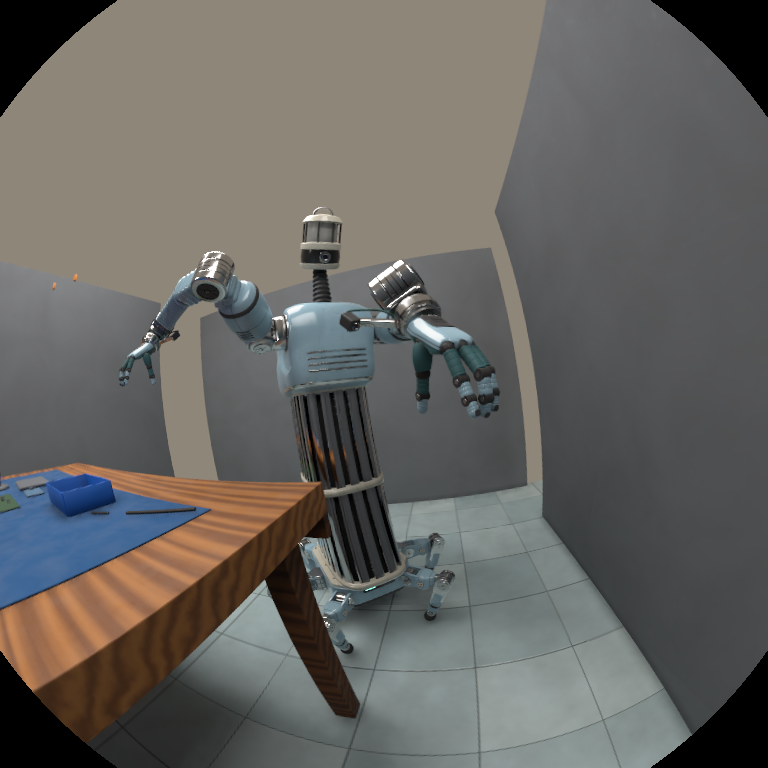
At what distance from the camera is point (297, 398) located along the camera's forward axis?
0.873m

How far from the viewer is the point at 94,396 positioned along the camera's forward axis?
116.7cm

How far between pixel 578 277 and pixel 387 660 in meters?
1.454

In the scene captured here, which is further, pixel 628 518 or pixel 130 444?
pixel 130 444

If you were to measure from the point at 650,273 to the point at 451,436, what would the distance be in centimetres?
172.8

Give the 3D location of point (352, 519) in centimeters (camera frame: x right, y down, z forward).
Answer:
(-9.6, 41.5, 79.1)

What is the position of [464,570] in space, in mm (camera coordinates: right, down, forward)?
(377, 874, 1082)

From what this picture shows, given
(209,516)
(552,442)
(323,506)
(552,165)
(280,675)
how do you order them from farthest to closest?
(552,442) > (552,165) > (280,675) > (323,506) > (209,516)

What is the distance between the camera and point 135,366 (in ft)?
5.115

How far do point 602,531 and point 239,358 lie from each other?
2778 millimetres

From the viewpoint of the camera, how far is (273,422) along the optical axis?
226.5 centimetres

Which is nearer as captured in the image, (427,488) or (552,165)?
(552,165)

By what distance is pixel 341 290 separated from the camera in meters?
2.163

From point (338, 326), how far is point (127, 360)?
0.636 m

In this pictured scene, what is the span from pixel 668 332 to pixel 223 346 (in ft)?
9.672

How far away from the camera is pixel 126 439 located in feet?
4.579

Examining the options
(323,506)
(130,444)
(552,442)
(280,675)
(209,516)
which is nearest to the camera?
(209,516)

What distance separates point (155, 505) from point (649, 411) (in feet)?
3.651

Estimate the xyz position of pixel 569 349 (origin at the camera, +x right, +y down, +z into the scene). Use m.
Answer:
(0.744, -0.138, 0.956)

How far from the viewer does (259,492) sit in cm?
44.0

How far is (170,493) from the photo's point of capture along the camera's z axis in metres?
0.424

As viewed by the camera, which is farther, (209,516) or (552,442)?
(552,442)

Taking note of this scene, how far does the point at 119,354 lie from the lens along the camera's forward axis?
1.409 metres
